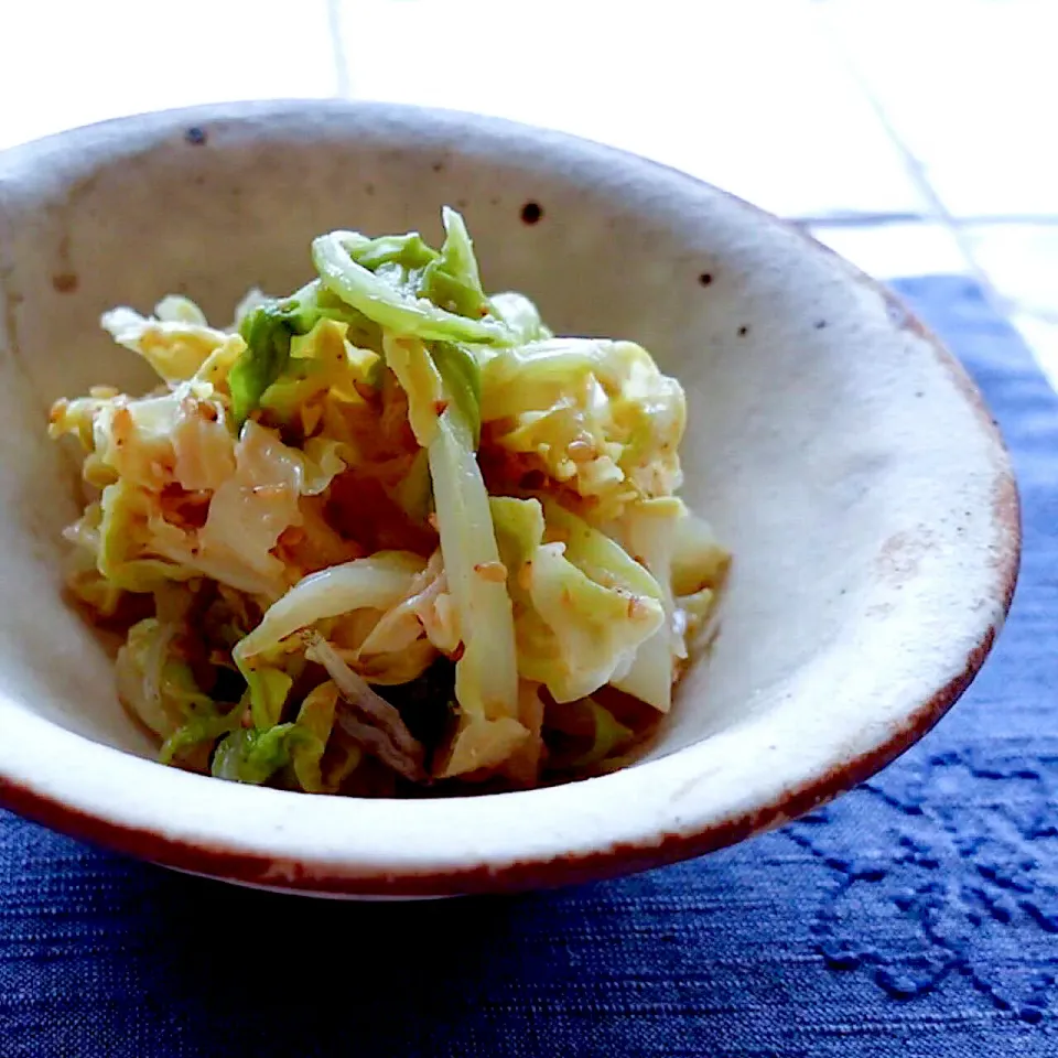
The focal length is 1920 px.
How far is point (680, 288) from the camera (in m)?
0.273
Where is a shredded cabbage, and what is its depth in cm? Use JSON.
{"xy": [390, 532], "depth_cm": 22.9}
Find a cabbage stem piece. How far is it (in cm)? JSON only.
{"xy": [472, 590], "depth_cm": 21.7}
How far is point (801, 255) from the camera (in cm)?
26.3
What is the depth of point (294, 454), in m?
0.225
